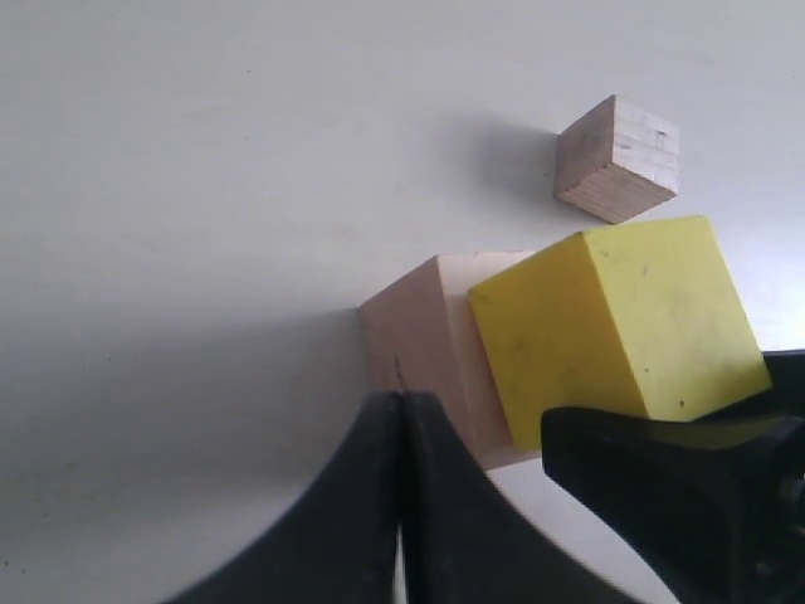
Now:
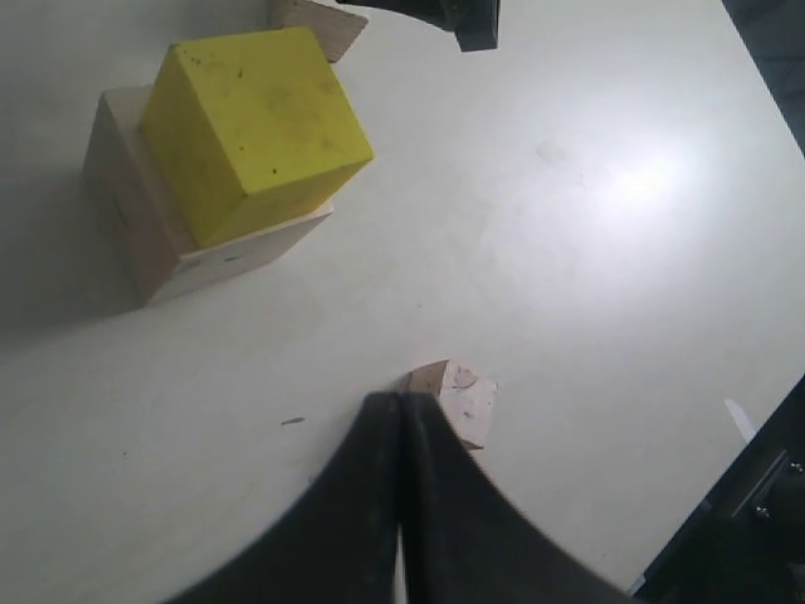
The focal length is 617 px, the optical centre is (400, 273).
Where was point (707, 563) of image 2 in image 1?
out of view
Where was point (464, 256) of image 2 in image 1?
hidden
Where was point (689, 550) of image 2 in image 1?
out of view
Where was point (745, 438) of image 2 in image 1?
out of view
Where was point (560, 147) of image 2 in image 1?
out of view
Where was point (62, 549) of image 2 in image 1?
out of view
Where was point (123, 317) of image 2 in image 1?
hidden
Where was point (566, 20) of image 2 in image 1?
out of view
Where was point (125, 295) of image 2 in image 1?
hidden
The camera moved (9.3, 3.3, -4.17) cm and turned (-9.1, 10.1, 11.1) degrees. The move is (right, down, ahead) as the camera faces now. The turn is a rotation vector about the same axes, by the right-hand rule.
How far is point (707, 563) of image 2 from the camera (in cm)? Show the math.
Match in image 1: out of view, so can't triangulate
Estimated depth ≈ 49.2 cm
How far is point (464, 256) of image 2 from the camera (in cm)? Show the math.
Match in image 1: hidden, so can't triangulate
Estimated depth ≈ 44.7 cm
